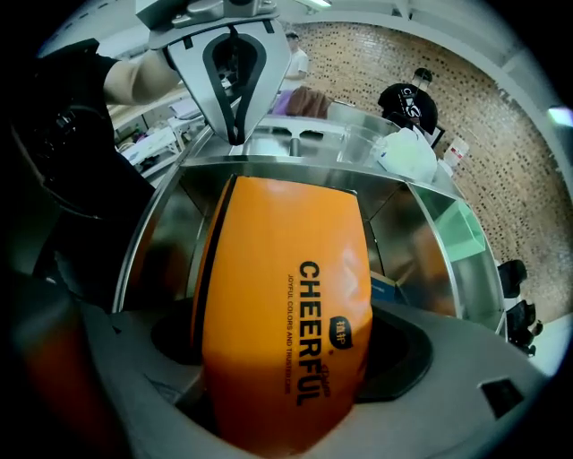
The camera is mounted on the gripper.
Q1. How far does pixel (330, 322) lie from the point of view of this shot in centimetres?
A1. 6.7 cm

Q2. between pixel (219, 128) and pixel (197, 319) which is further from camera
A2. pixel (219, 128)

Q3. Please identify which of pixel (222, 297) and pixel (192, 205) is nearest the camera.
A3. pixel (222, 297)

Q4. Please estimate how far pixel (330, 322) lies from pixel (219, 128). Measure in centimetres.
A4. 14.8 cm

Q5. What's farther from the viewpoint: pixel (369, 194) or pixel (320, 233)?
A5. pixel (369, 194)

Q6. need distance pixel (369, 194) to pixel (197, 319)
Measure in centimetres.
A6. 17.5 cm

